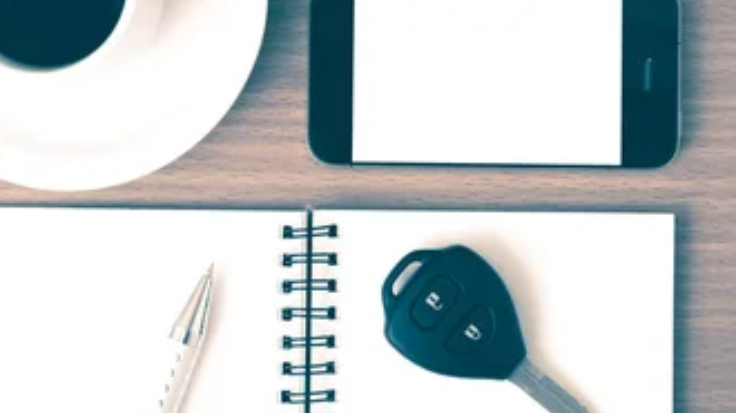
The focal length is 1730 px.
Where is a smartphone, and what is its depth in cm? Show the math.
Pixel: (496, 74)
Edge pixels: (308, 74), (679, 74)
Size in the image = 679 - 308 = 371 px
Real size ≈ 12.6 cm
Depth = focal length · real size / size in the image = 1730 · 12.6 / 371 = 58.8 cm
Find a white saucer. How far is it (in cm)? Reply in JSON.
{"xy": [186, 27], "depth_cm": 56.6}
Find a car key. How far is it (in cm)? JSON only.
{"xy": [476, 333], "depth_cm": 58.4}
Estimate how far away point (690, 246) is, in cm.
58.9
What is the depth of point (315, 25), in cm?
58.6
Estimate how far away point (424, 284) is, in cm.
58.5
